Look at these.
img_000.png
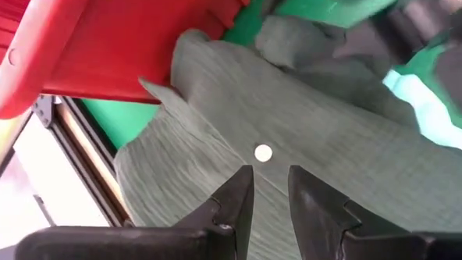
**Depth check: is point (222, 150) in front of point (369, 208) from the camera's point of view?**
No

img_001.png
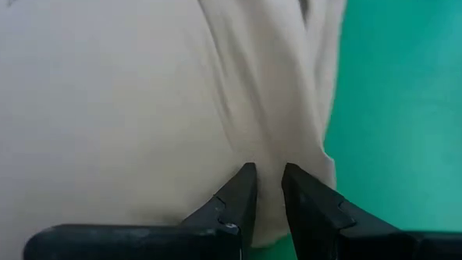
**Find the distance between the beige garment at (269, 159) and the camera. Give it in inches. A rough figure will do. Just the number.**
5

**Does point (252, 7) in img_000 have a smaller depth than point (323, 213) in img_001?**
No

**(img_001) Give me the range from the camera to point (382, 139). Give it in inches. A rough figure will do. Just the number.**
5

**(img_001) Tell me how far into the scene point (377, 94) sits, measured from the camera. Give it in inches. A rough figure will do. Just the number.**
5

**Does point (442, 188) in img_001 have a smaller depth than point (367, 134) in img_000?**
Yes

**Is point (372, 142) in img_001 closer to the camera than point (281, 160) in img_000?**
Yes

